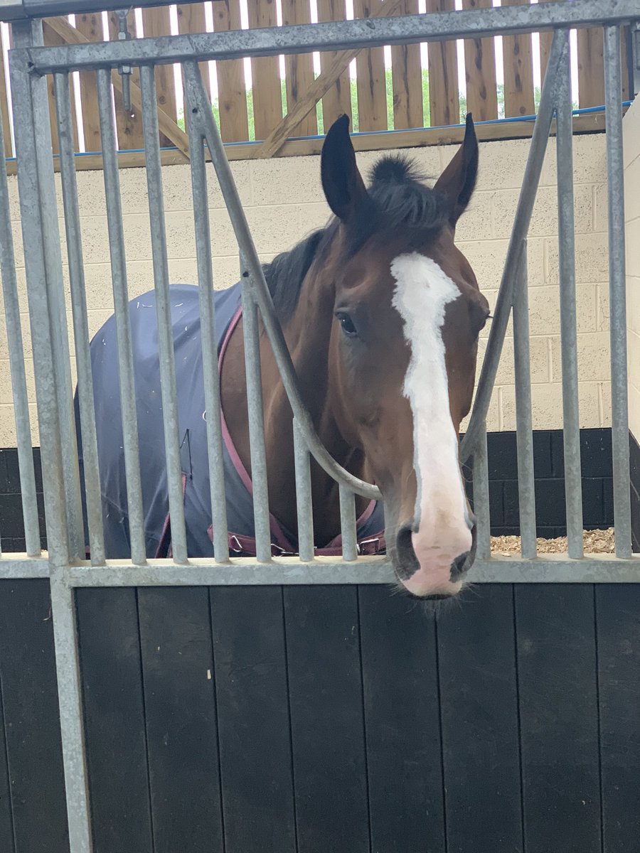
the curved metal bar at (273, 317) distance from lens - 206 centimeters
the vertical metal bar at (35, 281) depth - 208 centimeters
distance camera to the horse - 208 centimeters
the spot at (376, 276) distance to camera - 201 centimeters
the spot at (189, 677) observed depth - 214 centimeters
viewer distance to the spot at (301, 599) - 210 centimeters
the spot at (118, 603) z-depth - 215 centimeters
